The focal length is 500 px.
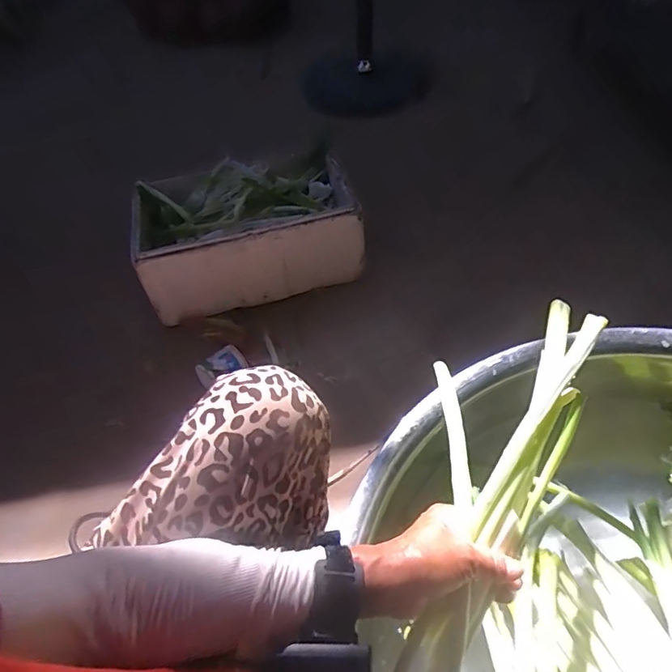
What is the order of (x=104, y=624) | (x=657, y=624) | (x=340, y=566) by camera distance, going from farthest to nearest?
(x=657, y=624)
(x=340, y=566)
(x=104, y=624)

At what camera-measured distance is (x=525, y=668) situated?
510mm

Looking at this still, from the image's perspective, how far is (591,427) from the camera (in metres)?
0.681

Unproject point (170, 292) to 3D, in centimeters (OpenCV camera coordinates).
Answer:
(-34.9, -9.1, 105.8)

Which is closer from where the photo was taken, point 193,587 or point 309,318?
point 193,587

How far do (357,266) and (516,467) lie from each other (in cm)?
80.7

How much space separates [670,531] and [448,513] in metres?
0.340

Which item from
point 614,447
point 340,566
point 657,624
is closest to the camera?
point 340,566

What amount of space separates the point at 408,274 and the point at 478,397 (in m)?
0.600

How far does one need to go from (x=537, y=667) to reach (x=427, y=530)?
251 millimetres

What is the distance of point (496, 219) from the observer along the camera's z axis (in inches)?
45.47

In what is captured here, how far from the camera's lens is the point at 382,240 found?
3.808 feet

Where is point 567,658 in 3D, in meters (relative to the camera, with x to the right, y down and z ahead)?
(0.242, 0.336, 0.523)

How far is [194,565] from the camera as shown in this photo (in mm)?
345

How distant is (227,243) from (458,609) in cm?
78.7

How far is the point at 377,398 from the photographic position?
4.180ft

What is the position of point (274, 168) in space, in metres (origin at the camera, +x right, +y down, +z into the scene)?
(-0.168, -0.462, 1.380)

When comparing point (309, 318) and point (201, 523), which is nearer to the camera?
point (201, 523)

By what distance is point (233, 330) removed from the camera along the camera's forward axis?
1.133m

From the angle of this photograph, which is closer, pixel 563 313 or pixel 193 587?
pixel 193 587

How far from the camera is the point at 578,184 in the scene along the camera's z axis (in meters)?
1.208

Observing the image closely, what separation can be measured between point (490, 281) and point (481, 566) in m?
0.911

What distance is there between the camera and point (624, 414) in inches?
26.75
